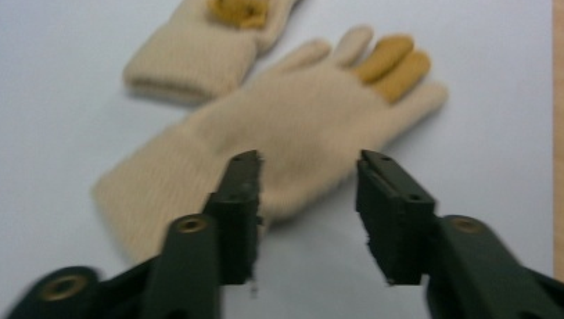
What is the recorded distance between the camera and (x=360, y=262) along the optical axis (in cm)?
13.6

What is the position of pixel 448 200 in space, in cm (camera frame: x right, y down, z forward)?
(8.4, 2.1, 15.0)

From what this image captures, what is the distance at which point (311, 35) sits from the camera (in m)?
0.219

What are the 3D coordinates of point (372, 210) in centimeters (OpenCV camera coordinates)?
(2.6, 1.4, 8.5)

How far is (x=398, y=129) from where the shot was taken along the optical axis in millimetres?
160

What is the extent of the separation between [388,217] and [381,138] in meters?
0.084

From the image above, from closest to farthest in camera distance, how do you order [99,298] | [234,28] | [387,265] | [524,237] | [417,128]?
[99,298]
[387,265]
[524,237]
[417,128]
[234,28]

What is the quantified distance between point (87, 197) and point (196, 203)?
0.069 metres

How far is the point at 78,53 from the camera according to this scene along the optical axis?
214 millimetres

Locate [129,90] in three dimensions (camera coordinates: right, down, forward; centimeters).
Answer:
(-9.8, -4.4, 19.3)

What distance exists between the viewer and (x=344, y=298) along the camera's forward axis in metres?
0.128

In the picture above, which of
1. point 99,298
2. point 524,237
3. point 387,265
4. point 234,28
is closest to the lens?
point 99,298

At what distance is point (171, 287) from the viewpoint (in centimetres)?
5.2

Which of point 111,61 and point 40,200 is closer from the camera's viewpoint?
point 40,200

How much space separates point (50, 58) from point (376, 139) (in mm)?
228

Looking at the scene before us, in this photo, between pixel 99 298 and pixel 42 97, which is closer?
pixel 99 298

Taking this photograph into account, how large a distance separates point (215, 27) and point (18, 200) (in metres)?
0.149

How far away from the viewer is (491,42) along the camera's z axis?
0.701ft

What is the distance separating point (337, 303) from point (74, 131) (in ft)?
0.567

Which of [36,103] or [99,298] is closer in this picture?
[99,298]

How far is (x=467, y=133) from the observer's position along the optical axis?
17.1 cm

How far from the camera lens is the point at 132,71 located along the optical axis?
0.587 ft

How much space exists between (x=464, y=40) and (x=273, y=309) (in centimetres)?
21.9
